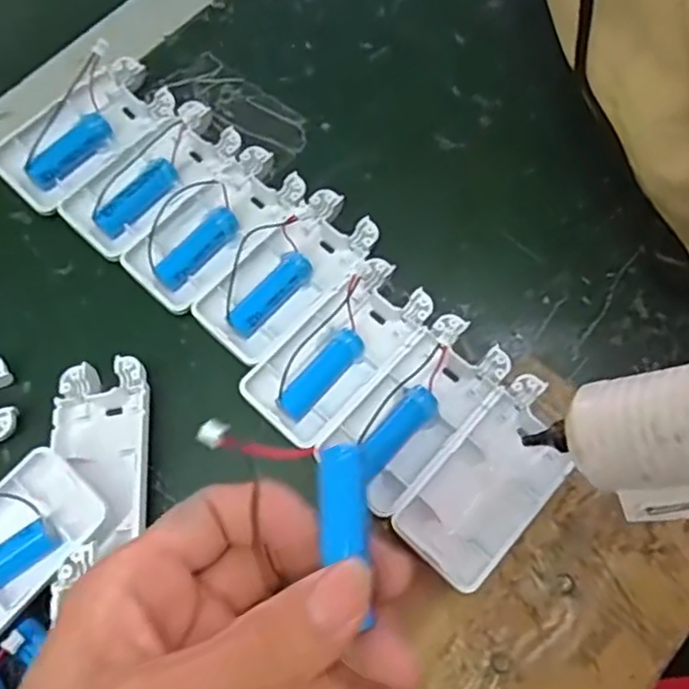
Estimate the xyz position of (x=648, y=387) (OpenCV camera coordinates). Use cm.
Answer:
(10.2, 1.4, 21.5)

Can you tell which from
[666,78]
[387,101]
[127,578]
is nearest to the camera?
[127,578]

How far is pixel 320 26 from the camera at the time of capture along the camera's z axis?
1.251 ft

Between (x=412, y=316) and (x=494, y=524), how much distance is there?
3.99 inches

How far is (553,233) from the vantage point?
339 millimetres

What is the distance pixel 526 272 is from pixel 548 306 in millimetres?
22

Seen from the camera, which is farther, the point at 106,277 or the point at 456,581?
the point at 106,277

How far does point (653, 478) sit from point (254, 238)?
0.670ft

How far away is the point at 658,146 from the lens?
27.9cm

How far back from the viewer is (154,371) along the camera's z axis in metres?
0.315

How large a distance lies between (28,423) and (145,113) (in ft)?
0.576

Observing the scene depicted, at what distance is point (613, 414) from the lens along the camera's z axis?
0.216 m

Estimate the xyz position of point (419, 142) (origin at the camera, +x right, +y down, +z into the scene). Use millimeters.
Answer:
(41, -112, 356)

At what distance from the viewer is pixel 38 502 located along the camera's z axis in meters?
0.268

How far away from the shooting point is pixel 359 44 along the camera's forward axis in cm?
37.7

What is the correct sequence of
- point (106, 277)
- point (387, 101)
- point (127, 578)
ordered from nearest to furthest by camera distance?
1. point (127, 578)
2. point (106, 277)
3. point (387, 101)

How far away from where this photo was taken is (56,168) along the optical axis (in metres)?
0.331

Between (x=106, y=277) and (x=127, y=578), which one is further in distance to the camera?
(x=106, y=277)

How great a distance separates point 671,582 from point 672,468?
0.106 m

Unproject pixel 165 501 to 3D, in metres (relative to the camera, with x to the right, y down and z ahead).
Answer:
(-0.081, 0.071, 0.291)

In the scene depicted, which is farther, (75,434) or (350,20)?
(350,20)

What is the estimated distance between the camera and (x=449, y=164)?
1.151 feet
